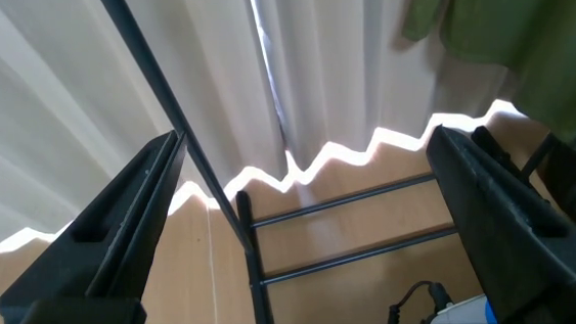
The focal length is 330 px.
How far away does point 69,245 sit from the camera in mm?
98

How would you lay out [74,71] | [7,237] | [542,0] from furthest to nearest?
[7,237]
[74,71]
[542,0]

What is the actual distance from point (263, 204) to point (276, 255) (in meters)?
0.16

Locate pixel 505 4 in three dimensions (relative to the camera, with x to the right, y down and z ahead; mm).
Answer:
(340, -246, 521)

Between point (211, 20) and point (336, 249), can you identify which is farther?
point (336, 249)

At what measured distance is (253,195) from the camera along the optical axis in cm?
102.7

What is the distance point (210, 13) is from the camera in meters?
0.61

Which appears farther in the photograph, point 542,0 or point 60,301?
point 542,0

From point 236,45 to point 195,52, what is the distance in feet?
0.32

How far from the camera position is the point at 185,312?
864mm

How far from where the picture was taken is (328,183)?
3.324 feet

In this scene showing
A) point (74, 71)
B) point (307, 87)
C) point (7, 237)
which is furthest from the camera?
point (7, 237)

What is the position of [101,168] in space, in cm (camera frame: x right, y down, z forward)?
(-50.8, 1.7, 90.0)

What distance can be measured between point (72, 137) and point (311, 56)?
1.961 feet

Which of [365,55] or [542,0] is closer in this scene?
[542,0]

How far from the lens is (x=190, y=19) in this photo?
25.16 inches

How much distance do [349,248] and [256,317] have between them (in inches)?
11.41

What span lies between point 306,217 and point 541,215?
86.4 cm

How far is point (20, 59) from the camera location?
0.59m

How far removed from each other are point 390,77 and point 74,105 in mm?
728

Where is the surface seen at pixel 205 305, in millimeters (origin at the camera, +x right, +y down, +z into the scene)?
(-215, 370, 869)

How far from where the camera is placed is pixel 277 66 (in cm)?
71.2

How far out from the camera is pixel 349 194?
3.212 feet
